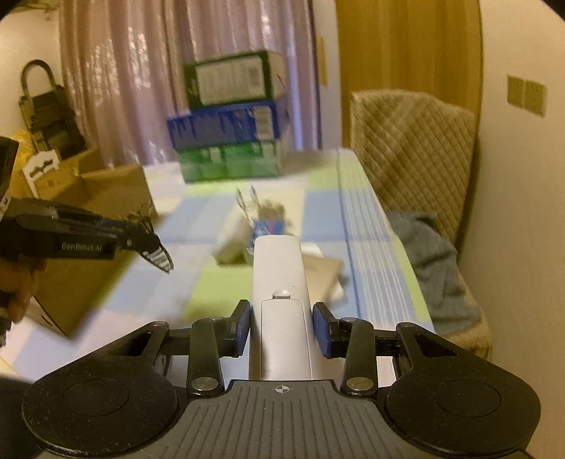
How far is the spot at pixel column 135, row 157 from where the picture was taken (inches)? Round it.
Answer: The spot at pixel column 135, row 157 sits about 66 in away.
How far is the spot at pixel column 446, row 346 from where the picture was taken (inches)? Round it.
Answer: The spot at pixel column 446, row 346 sits about 3 in away.
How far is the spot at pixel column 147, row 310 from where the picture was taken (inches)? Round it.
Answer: The spot at pixel column 147, row 310 sits about 13 in away.
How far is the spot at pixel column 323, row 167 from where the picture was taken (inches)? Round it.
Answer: The spot at pixel column 323, row 167 sits about 27 in away.
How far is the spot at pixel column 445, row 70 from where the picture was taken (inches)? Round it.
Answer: The spot at pixel column 445, row 70 sits about 23 in away.
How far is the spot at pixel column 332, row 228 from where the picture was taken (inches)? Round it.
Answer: The spot at pixel column 332, row 228 sits about 18 in away.
